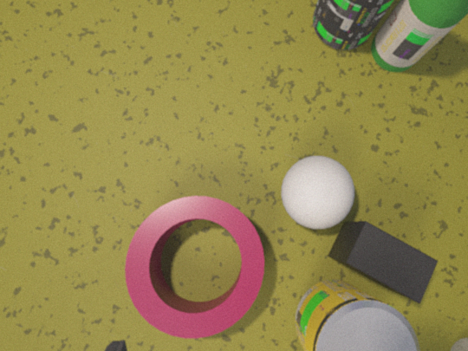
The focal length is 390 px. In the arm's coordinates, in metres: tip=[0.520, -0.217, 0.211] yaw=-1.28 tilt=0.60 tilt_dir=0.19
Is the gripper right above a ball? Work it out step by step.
Ball: pixel (317, 192)
Spot straight below the gripper: (264, 262)
Gap right in the picture ~ 0.044 m
Gap up in the picture ~ 0.057 m
Picture right, in the arm's axes = (cos(yaw), sin(yaw)) = (cos(-1.28), sin(-1.28)) = (0.287, -0.958)
Picture up, in the arm's axes = (-sin(yaw), cos(yaw)) = (0.958, 0.287)
Move = gap right * picture right + gap up * picture up = 0.044 * (0.287, -0.958) + 0.057 * (0.958, 0.287) = (0.067, -0.026) m
Target = tip + move = (0.520, -0.217) + (0.067, -0.026) = (0.587, -0.243) m
Distance to move = sqrt(0.067**2 + (-0.026)**2) = 0.072 m
Lined up (within 0.02 m)? 0.072 >= 0.02, so no
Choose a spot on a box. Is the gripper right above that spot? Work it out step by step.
Box: pixel (383, 259)
Spot straight below the gripper: (264, 262)
Gap right in the picture ~ 0.096 m
Gap up in the picture ~ 0.003 m
Picture right, in the arm's axes = (cos(yaw), sin(yaw)) = (cos(-1.28), sin(-1.28)) = (0.287, -0.958)
Picture up, in the arm's axes = (-sin(yaw), cos(yaw)) = (0.958, 0.287)
Move = gap right * picture right + gap up * picture up = 0.096 * (0.287, -0.958) + 0.003 * (0.958, 0.287) = (0.030, -0.091) m
Target = tip + move = (0.520, -0.217) + (0.030, -0.091) = (0.550, -0.308) m
Distance to move = sqrt(0.030**2 + (-0.091)**2) = 0.096 m
Lined up (within 0.02 m)? 0.096 >= 0.02, so no
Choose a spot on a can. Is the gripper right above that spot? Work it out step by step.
Can: pixel (351, 324)
Spot straight below the gripper: (264, 262)
Gap right in the picture ~ 0.056 m
Gap up in the picture ~ -0.037 m
Picture right, in the arm's axes = (cos(yaw), sin(yaw)) = (cos(-1.28), sin(-1.28)) = (0.287, -0.958)
Picture up, in the arm's axes = (-sin(yaw), cos(yaw)) = (0.958, 0.287)
Move = gap right * picture right + gap up * picture up = 0.056 * (0.287, -0.958) + (-0.037) * (0.958, 0.287) = (-0.019, -0.064) m
Target = tip + move = (0.520, -0.217) + (-0.019, -0.064) = (0.501, -0.281) m
Distance to move = sqrt((-0.019)**2 + (-0.064)**2) = 0.067 m
Lined up (within 0.02 m)? 0.067 >= 0.02, so no
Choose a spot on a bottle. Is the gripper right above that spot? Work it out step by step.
Bottle: pixel (434, 3)
Spot straight below the gripper: (264, 262)
Gap right in the picture ~ 0.133 m
Gap up in the picture ~ 0.200 m
Picture right, in the arm's axes = (cos(yaw), sin(yaw)) = (cos(-1.28), sin(-1.28)) = (0.287, -0.958)
Picture up, in the arm's axes = (-sin(yaw), cos(yaw)) = (0.958, 0.287)
Move = gap right * picture right + gap up * picture up = 0.133 * (0.287, -0.958) + 0.200 * (0.958, 0.287) = (0.230, -0.070) m
Target = tip + move = (0.520, -0.217) + (0.230, -0.070) = (0.750, -0.287) m
Distance to move = sqrt(0.230**2 + (-0.070)**2) = 0.240 m
Lined up (within 0.02 m)? 0.240 >= 0.02, so no
